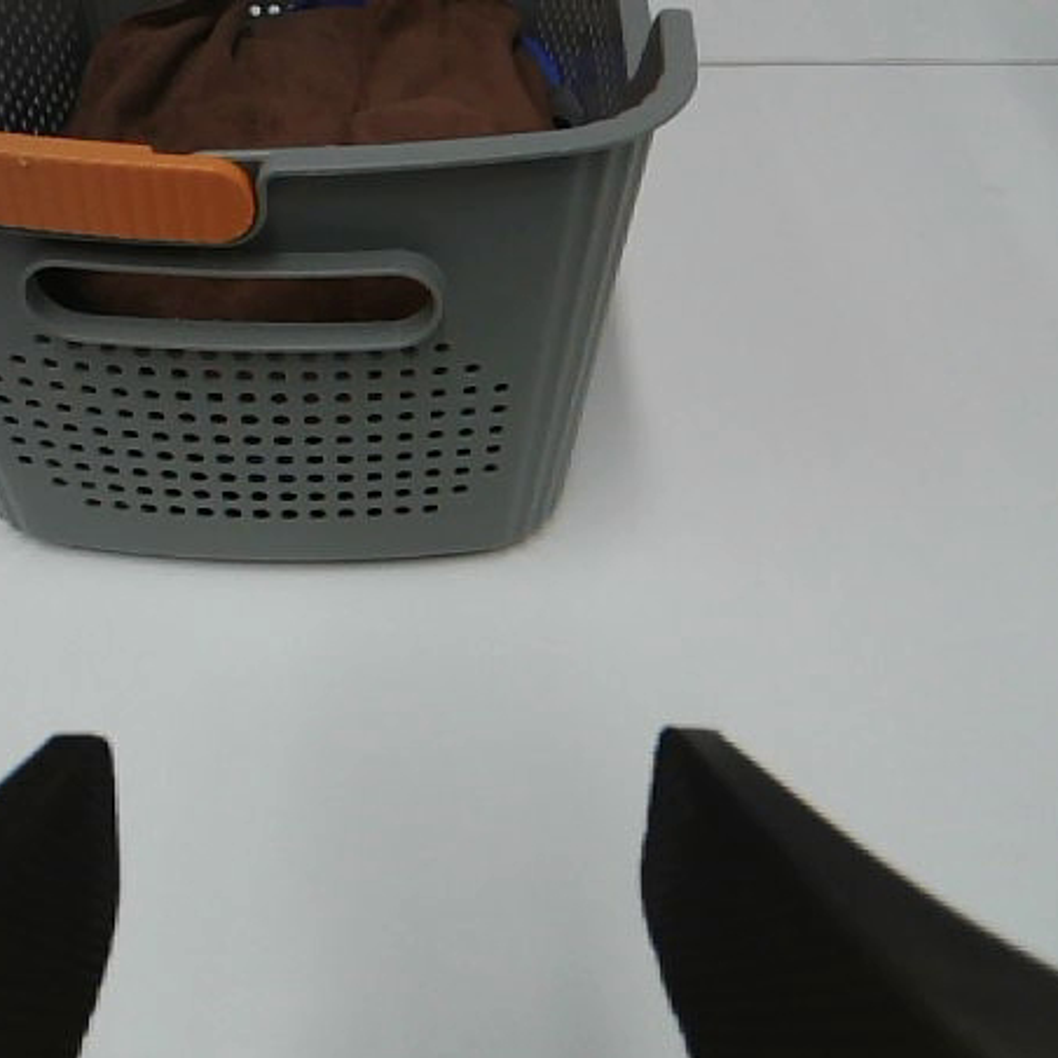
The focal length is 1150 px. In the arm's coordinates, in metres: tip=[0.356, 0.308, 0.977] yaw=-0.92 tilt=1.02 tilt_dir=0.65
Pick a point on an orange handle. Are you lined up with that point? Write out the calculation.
Orange handle: pixel (62, 186)
Spot straight below the gripper: below the picture
Gap right in the picture ≈ -0.079 m
Gap up in the picture ≈ 0.201 m
Picture right, in the arm's axes = (cos(yaw), sin(yaw)) = (cos(-0.92), sin(-0.92)) = (0.606, -0.796)
Picture up, in the arm's axes = (-sin(yaw), cos(yaw)) = (0.796, 0.606)
Move = gap right × picture right + gap up × picture up = -0.079 × (0.606, -0.796) + 0.201 × (0.796, 0.606) = (0.112, 0.185) m
Target = tip + move = (0.356, 0.308) + (0.112, 0.185) = (0.468, 0.493) m
Distance to move = √(0.112² + 0.185²) = 0.216 m
Lined up (within 0.02 m)? 0.216 ≥ 0.02, so no
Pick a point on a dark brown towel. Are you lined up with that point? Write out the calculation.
Dark brown towel: pixel (197, 76)
Spot straight below the gripper: below the picture
Gap right in the picture ≈ -0.069 m
Gap up in the picture ≈ 0.388 m
Picture right, in the arm's axes = (cos(yaw), sin(yaw)) = (cos(-0.92), sin(-0.92)) = (0.606, -0.796)
Picture up, in the arm's axes = (-sin(yaw), cos(yaw)) = (0.796, 0.606)
Move = gap right × picture right + gap up × picture up = -0.069 × (0.606, -0.796) + 0.388 × (0.796, 0.606) = (0.267, 0.290) m
Target = tip + move = (0.356, 0.308) + (0.267, 0.290) = (0.623, 0.598) m
Distance to move = √(0.267² + 0.290²) = 0.394 m
Lined up (within 0.02 m)? 0.394 ≥ 0.02, so no
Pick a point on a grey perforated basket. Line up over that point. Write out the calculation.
Grey perforated basket: pixel (399, 438)
Spot straight below the gripper: below the picture
Gap right in the picture ≈ 0.012 m
Gap up in the picture ≈ 0.206 m
Picture right, in the arm's axes = (cos(yaw), sin(yaw)) = (cos(-0.92), sin(-0.92)) = (0.606, -0.796)
Picture up, in the arm's axes = (-sin(yaw), cos(yaw)) = (0.796, 0.606)
Move = gap right × picture right + gap up × picture up = 0.012 × (0.606, -0.796) + 0.206 × (0.796, 0.606) = (0.171, 0.115) m
Target = tip + move = (0.356, 0.308) + (0.171, 0.115) = (0.527, 0.423) m
Distance to move = √(0.171² + 0.115²) = 0.206 m
Lined up before the move (within 0.02 m)? 0.206 ≥ 0.02, so no
